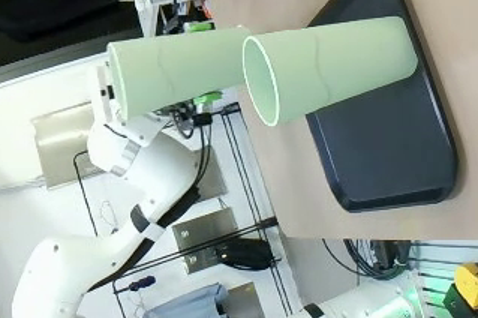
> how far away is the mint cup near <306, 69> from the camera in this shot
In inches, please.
Close to 18.7 inches.
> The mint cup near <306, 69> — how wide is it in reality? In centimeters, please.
Maybe 7.2 centimeters.
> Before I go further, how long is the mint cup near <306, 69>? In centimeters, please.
16.9 centimeters end to end.
